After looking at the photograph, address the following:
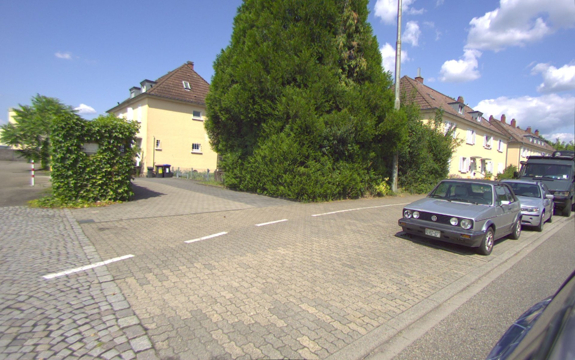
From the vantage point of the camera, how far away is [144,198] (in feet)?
34.7

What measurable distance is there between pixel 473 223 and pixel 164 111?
2423cm

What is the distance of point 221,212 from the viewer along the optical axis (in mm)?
8599

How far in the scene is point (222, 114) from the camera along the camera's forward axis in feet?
44.4

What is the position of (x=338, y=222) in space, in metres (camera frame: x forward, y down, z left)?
(7.63, 1.14, -1.42)

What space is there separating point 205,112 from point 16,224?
1011cm

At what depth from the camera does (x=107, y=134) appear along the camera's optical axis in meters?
9.19

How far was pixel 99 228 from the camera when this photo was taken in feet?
20.4

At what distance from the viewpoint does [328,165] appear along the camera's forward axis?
39.4 ft

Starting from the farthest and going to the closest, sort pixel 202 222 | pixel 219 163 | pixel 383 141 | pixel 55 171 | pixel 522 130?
pixel 522 130, pixel 219 163, pixel 383 141, pixel 55 171, pixel 202 222

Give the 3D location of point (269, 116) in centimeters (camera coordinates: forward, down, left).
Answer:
(1212, -237, 60)

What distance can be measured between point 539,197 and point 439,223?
5.70 metres

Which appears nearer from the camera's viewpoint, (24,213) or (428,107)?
(24,213)

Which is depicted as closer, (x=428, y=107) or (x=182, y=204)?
(x=182, y=204)

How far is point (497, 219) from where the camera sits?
608 cm

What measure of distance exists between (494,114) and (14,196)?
61562 millimetres

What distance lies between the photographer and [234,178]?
14620 mm

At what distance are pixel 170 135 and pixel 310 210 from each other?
756 inches

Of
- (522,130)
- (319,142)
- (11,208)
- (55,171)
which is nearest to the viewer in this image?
(11,208)

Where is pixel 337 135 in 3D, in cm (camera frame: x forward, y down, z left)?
(1173, -157, -212)

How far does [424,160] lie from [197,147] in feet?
62.2

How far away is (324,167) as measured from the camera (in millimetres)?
11994

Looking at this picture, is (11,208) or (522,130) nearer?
(11,208)
